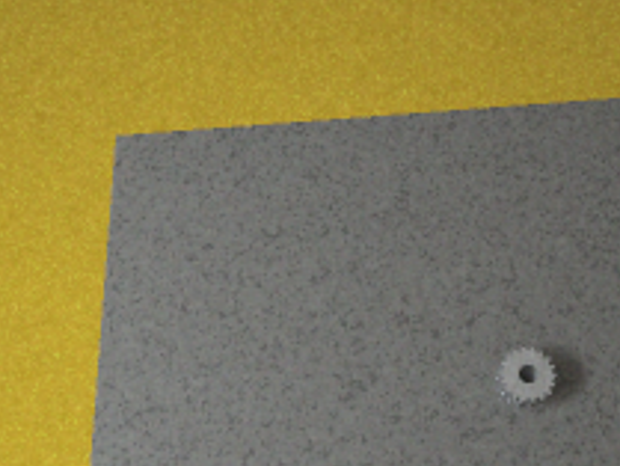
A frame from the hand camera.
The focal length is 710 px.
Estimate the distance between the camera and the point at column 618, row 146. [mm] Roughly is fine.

383 mm.

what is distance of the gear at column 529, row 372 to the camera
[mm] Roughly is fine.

326 mm.

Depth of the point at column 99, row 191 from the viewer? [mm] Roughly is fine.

1260 mm.

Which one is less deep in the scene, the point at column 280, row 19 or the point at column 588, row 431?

The point at column 588, row 431.

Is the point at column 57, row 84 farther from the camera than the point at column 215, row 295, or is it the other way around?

The point at column 57, row 84.

